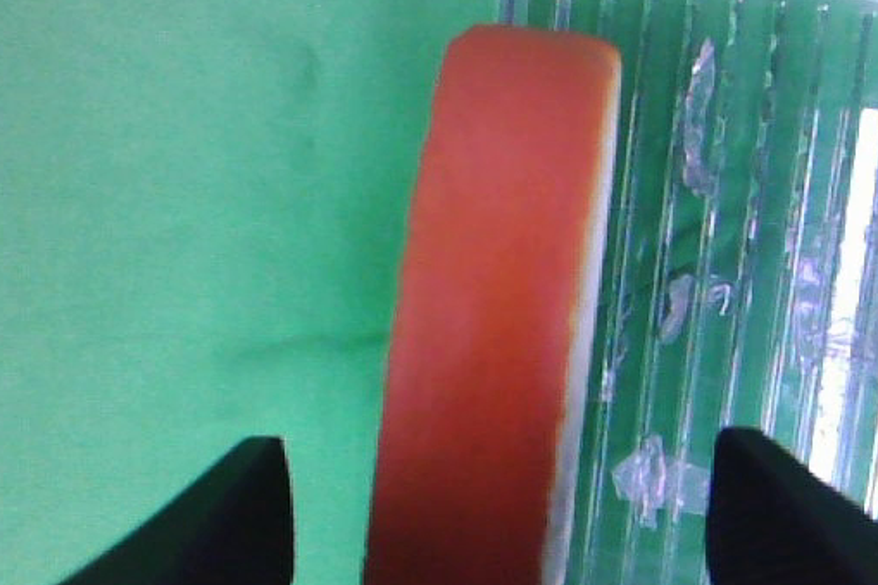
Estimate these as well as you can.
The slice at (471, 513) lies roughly 3.2cm from the fingertips.
